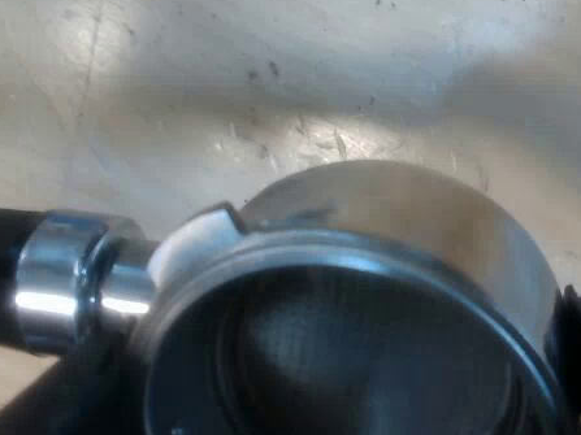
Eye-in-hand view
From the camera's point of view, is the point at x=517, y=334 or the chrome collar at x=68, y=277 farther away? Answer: The chrome collar at x=68, y=277
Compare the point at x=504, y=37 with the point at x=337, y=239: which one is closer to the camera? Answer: The point at x=337, y=239
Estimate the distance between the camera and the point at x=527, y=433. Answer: 11.1 cm
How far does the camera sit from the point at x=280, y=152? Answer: 24.5 cm
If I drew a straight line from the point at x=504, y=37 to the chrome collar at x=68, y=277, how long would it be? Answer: 13.7 cm
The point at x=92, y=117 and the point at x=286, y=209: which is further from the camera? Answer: The point at x=92, y=117
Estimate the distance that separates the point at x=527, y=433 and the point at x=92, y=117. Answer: 19.3 cm
